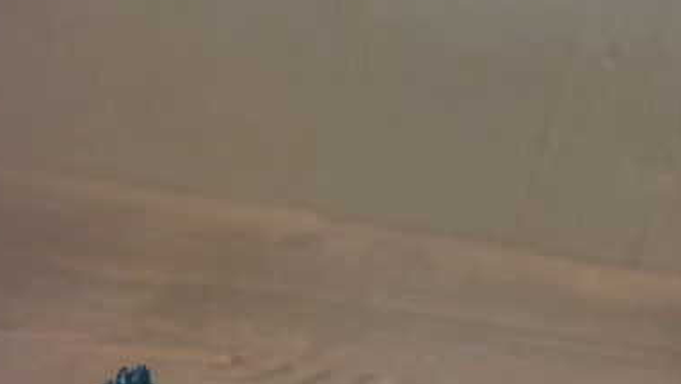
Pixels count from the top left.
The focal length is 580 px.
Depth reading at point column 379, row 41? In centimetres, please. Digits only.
59.1

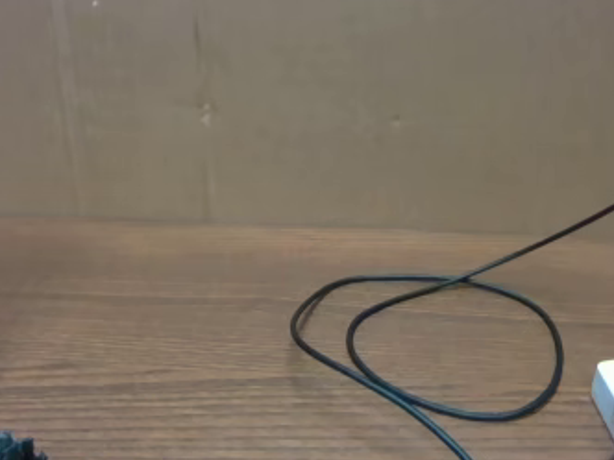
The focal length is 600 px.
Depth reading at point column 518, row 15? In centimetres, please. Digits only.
54.5

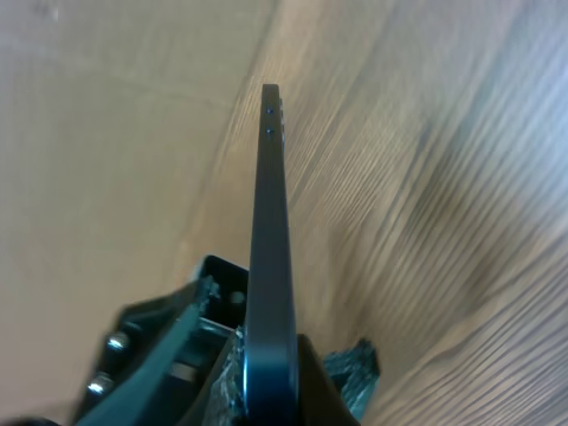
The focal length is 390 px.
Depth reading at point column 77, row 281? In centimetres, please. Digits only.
56.4

